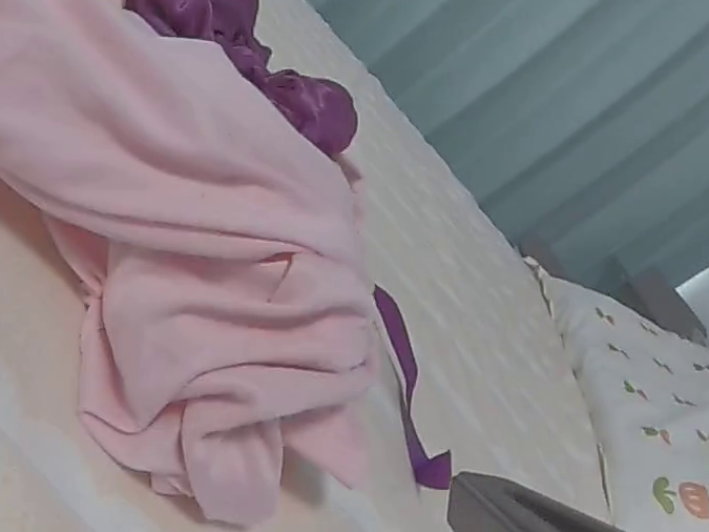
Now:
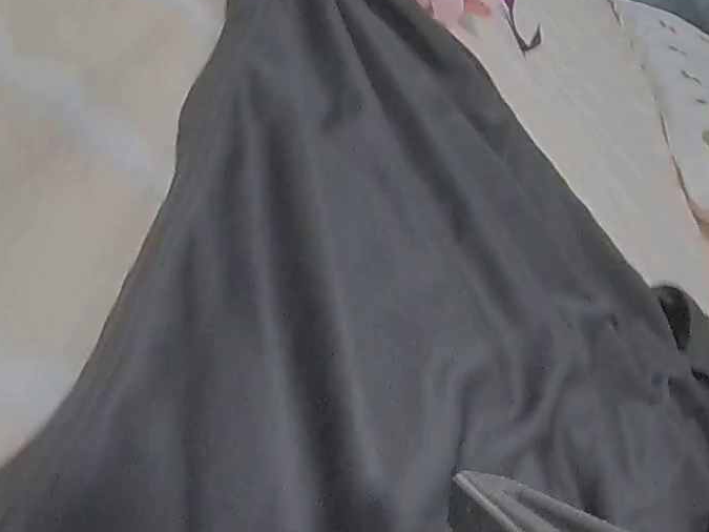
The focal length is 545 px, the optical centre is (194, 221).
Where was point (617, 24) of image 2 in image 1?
[547, 316]
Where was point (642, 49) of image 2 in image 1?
[576, 349]
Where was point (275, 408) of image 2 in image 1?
out of view
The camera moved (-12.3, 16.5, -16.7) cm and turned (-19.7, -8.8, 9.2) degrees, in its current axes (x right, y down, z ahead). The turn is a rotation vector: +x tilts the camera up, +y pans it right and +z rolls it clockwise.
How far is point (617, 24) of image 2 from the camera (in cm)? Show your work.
Match in image 1: (547, 316)
Lens distortion: too large to triangulate
Depth by eye ≈ 84.1 cm
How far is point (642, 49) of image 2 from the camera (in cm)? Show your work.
Match in image 1: (576, 349)
Lens distortion: too large to triangulate
Depth by eye ≈ 77.1 cm
